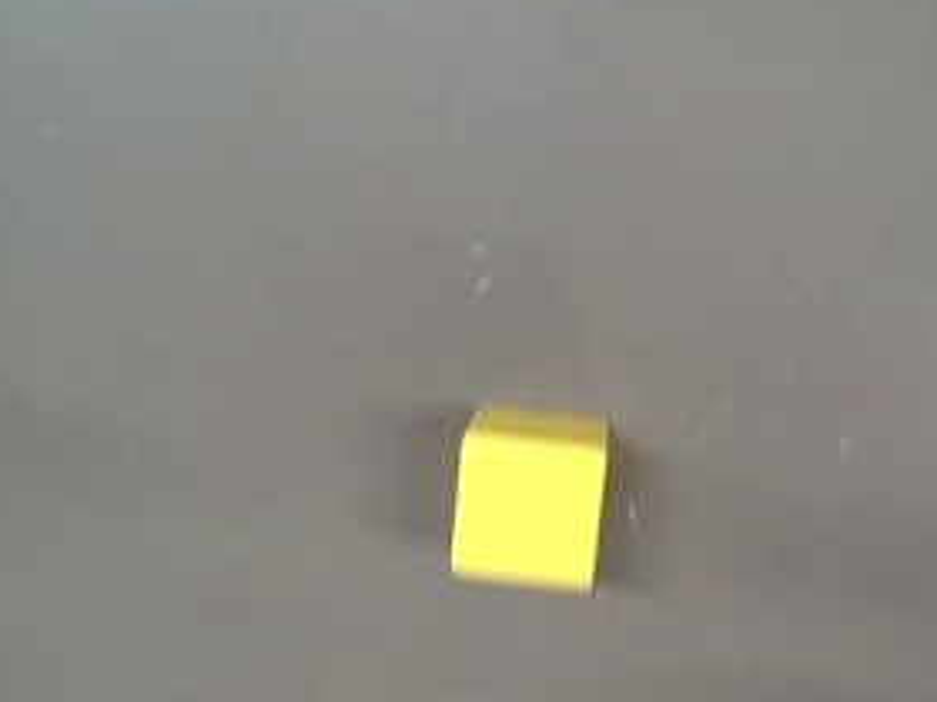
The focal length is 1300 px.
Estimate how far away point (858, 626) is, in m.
0.497
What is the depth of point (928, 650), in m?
0.497
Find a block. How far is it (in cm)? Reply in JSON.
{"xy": [527, 496], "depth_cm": 44.4}
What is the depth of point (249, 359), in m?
0.492
